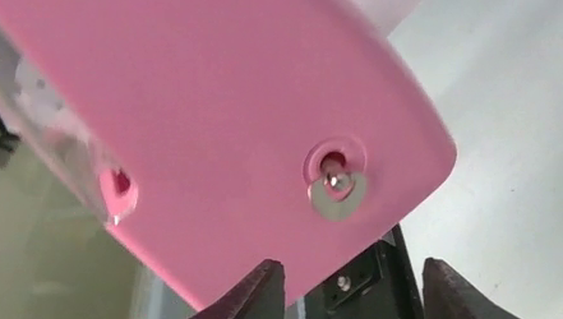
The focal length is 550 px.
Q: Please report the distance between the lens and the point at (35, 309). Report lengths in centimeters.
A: Estimated at 140.2 centimeters.
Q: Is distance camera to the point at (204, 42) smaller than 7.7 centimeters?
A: Nope
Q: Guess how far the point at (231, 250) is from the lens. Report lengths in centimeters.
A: 17.1 centimeters.
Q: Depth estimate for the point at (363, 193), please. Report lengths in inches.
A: Maybe 6.6 inches.
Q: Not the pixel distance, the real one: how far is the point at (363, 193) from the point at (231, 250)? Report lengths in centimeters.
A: About 4.4 centimeters, straight-line.
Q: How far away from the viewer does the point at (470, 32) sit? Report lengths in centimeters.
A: It's about 57.6 centimeters away.
